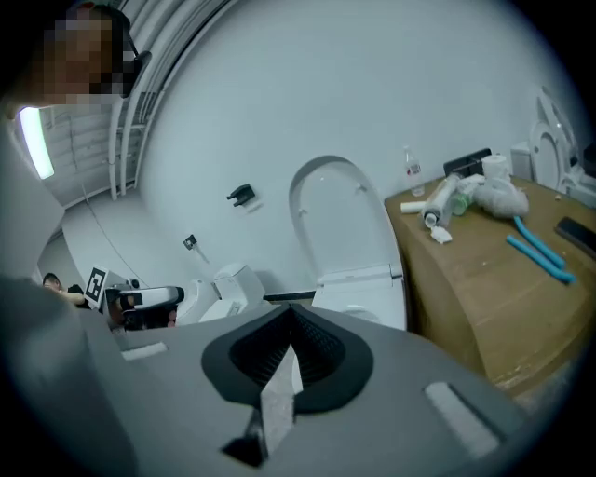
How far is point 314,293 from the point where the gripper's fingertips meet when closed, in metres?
1.181

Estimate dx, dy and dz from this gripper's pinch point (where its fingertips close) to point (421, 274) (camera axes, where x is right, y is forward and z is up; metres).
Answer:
(0.352, 0.201, -0.049)

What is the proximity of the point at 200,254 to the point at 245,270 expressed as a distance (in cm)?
97.7

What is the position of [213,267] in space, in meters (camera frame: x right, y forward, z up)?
(-1.046, 1.601, -0.384)

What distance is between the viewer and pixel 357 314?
518mm

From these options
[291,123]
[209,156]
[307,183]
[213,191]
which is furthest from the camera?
[213,191]

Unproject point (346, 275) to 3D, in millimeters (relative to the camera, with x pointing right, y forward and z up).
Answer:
(217, 579, -164)

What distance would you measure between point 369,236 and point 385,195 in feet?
1.031

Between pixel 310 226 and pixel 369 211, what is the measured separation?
0.823 feet

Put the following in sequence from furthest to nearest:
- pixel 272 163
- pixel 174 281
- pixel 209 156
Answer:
pixel 174 281 → pixel 209 156 → pixel 272 163

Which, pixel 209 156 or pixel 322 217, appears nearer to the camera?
pixel 322 217

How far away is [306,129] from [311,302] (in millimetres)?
1292

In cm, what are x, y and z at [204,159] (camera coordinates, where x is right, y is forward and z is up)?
(-72.8, 90.9, 61.3)

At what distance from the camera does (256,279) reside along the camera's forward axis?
1.101m

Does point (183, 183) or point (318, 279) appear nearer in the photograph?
point (318, 279)

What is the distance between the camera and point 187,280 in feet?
6.631

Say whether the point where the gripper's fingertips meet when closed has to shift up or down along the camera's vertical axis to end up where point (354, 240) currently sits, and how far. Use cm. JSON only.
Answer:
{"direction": "up", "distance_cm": 3.9}

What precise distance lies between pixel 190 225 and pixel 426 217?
6.261 feet

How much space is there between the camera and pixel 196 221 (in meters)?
1.303

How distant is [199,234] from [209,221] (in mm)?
323

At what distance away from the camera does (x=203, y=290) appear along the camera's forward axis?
5.055 feet

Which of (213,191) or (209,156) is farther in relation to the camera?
(213,191)

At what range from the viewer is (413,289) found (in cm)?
41.1

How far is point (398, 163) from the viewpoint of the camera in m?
0.549

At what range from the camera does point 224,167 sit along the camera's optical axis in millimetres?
886

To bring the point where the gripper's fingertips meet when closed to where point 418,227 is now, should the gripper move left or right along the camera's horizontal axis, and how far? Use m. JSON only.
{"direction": "right", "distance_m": 0.368}

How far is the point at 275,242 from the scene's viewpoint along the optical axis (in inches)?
41.65
